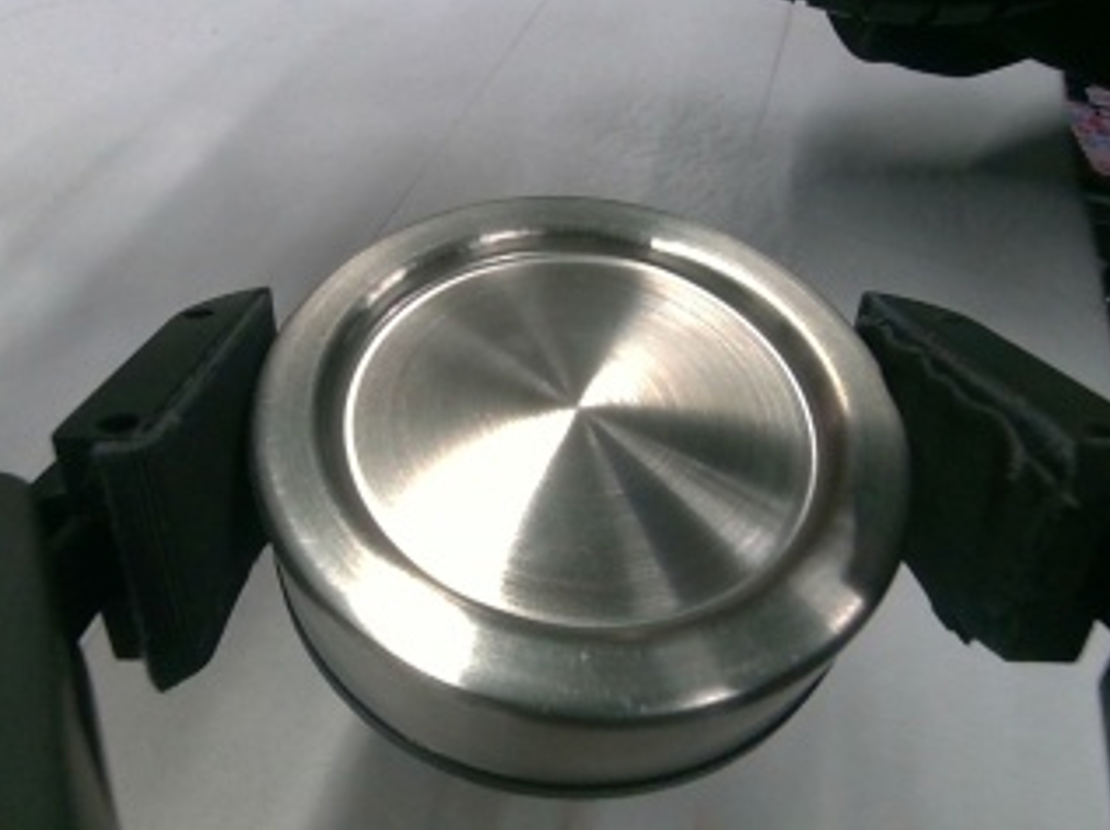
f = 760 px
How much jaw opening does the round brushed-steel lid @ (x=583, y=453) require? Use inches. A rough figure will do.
The estimated width of the round brushed-steel lid @ (x=583, y=453) is 3 inches.
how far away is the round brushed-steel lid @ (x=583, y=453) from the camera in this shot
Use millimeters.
The round brushed-steel lid @ (x=583, y=453) is at a depth of 86 millimeters.
